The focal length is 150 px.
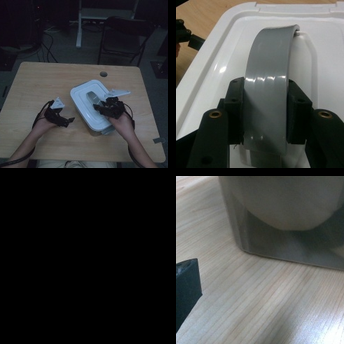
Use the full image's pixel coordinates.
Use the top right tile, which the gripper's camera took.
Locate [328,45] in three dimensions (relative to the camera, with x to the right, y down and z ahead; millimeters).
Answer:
(73, -41, 169)

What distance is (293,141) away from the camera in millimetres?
80

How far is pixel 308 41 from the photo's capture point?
17.0 cm

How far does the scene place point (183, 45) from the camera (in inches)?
14.08

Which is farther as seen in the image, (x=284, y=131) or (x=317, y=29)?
(x=317, y=29)

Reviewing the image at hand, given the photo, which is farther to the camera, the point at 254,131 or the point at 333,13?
the point at 333,13

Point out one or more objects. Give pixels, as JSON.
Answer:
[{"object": "grey handle", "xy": [269, 80]}]

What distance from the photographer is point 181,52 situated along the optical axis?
343 mm

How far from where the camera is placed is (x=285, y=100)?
3.25 inches

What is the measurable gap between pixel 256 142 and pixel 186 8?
0.507 metres

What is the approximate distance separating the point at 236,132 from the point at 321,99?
0.082m

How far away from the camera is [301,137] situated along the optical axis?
0.079 m

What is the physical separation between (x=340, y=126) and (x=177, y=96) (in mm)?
135

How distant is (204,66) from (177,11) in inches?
16.07

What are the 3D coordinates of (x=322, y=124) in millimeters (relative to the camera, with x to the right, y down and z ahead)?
(26, 17, 65)

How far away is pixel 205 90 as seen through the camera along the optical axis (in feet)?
0.491

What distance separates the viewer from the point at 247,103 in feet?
0.285

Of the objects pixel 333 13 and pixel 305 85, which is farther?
pixel 333 13
